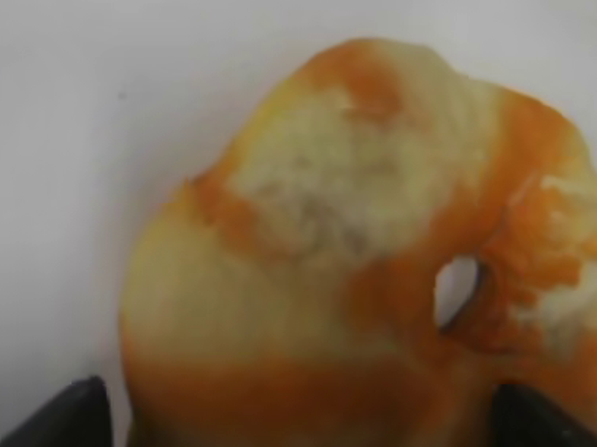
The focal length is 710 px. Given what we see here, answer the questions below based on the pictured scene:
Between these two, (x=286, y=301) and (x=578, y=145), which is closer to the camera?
(x=286, y=301)

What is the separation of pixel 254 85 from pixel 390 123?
28 millimetres

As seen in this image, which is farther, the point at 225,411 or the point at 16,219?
the point at 16,219

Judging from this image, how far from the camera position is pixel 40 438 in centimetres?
9.5

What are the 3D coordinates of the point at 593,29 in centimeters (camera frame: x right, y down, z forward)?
(5.3, -3.5, 13.3)

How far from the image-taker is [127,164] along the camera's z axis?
123mm

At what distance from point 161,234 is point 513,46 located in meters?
0.072

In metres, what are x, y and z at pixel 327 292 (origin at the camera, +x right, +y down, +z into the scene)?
(0.004, 0.010, 0.101)

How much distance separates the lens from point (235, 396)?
0.098 m

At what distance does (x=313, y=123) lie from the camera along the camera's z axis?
0.108 m

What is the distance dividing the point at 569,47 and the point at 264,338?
0.260 ft

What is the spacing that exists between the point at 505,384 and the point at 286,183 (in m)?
0.049

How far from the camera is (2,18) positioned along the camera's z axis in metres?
0.114

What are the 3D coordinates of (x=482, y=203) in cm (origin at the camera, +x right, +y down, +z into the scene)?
(2.9, -0.3, 11.4)

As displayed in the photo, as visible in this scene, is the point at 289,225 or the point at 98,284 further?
the point at 98,284

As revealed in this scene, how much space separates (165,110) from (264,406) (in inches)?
2.11

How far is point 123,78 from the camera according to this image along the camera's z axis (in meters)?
0.120

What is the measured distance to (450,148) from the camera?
11.0cm

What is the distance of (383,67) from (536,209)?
1.39 inches

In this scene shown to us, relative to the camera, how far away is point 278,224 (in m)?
0.103

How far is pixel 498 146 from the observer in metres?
0.117
